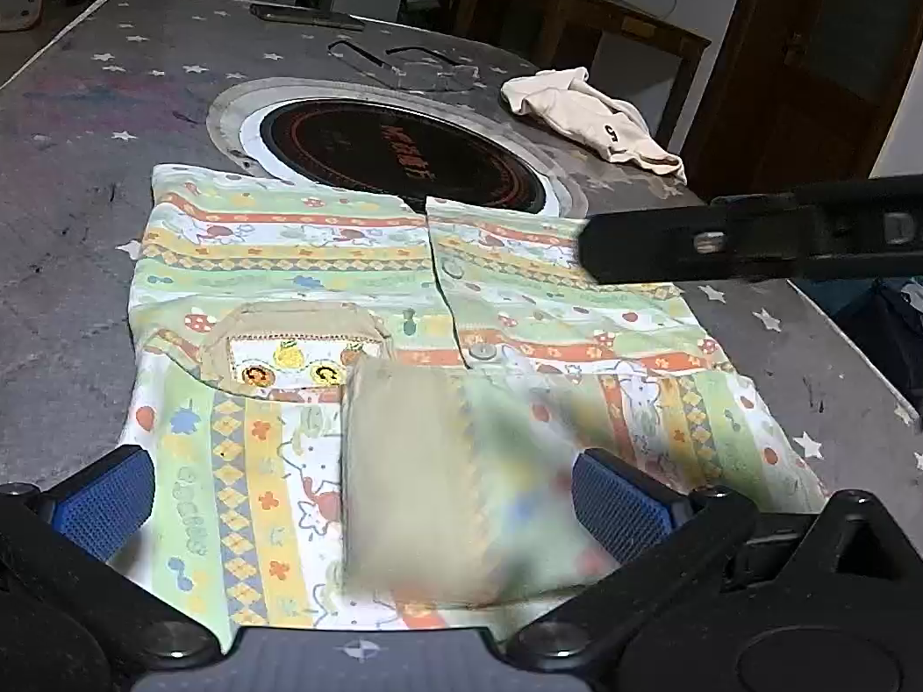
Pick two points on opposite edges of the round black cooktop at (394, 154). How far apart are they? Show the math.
Physical size ≈ 24.4 cm
Endpoints: (263, 120), (544, 193)
Size in the image = √((544 - 263)² + (193 - 120)²) = 290 px
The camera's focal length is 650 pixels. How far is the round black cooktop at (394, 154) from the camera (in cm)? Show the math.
Distance from the camera = focal length × physical size / size in the image = 650 × 24.4 / 290 = 54.7 cm
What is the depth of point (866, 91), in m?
1.760
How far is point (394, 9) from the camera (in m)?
4.490
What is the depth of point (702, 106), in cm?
234.0
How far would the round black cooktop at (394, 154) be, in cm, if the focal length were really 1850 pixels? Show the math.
Distance from the camera = focal length × physical size / size in the image = 1850 × 24.4 / 290 = 155.7 cm
